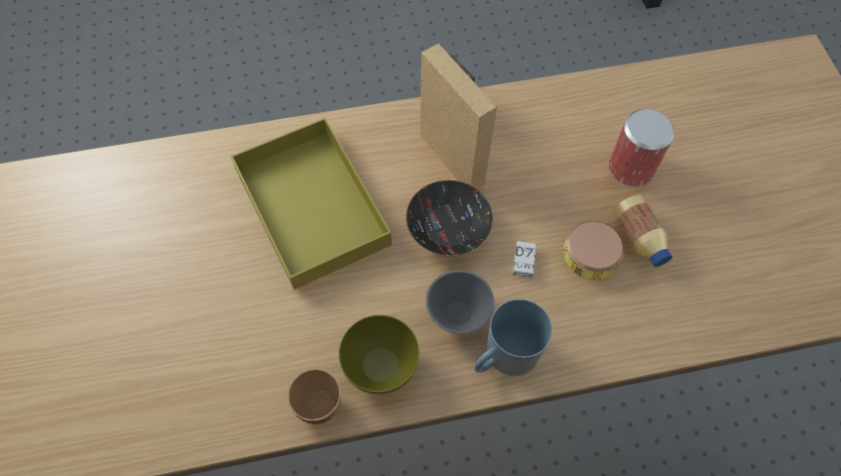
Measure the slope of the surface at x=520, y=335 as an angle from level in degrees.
0 degrees
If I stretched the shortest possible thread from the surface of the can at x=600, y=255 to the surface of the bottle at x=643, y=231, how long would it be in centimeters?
1.4 cm
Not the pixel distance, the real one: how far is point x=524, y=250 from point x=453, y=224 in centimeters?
11.5 cm
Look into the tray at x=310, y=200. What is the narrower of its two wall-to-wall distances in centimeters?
15.5 cm
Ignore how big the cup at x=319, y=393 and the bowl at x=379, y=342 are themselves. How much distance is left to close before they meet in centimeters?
1.2 cm
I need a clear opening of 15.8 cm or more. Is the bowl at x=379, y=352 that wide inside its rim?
No
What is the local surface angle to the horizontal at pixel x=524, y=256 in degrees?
0 degrees
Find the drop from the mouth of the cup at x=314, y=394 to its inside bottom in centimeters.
5.4 cm
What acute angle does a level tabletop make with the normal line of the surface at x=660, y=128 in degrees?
90 degrees
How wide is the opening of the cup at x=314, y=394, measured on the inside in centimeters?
6.5 cm
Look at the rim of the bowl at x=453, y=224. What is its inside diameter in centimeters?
12.7 cm
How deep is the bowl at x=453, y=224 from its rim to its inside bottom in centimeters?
2.6 cm
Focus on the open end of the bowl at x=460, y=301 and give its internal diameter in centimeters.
8.9 cm
